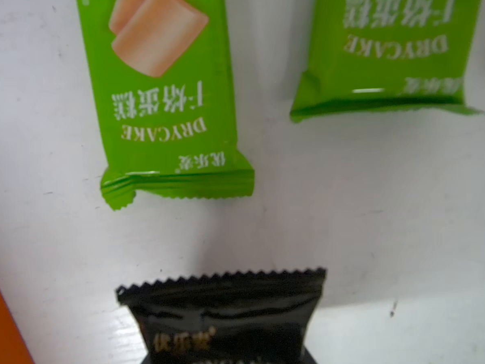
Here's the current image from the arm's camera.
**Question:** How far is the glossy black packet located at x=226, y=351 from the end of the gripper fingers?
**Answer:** 0.03 m

